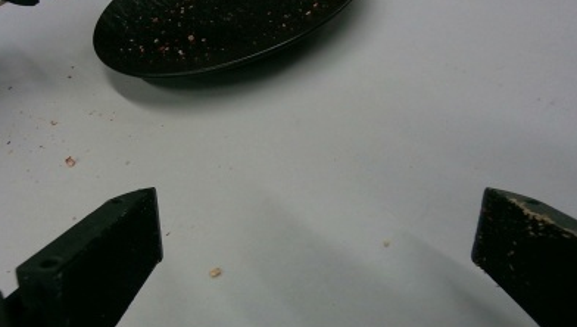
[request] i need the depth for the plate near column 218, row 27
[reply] Around 9.0in.
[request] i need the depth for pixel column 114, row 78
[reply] Around 9.3in.
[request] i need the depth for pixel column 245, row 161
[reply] Around 6.4in.
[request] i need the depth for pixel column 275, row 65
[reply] Around 8.1in.
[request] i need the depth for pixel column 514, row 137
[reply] Around 5.4in.
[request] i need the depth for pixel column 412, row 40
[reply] Around 7.6in.
